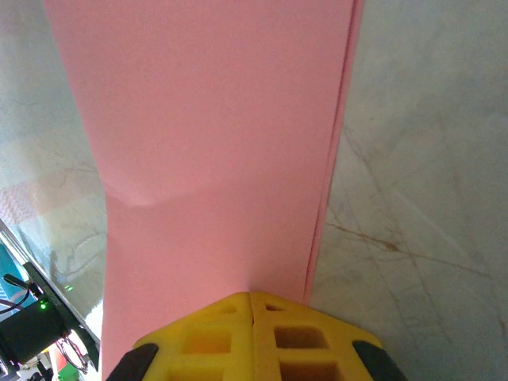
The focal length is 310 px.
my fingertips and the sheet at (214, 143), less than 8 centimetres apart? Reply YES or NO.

YES

